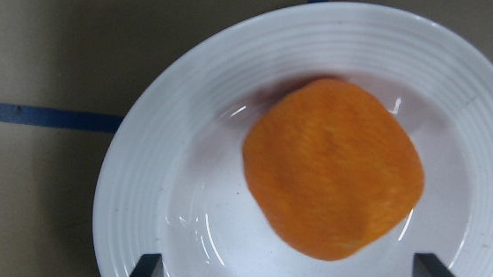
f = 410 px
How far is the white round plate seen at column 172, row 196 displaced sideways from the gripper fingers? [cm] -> 5.1 cm to the left, more or less.
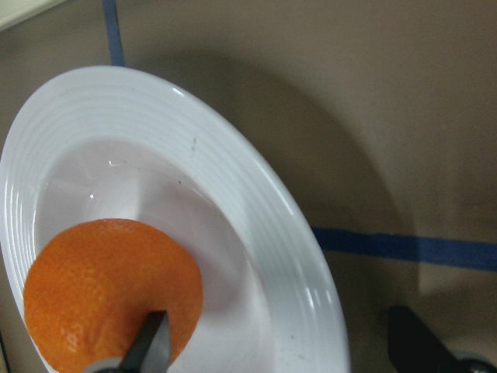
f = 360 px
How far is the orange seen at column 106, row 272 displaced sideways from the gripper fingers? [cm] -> 6.7 cm to the left, more or less.
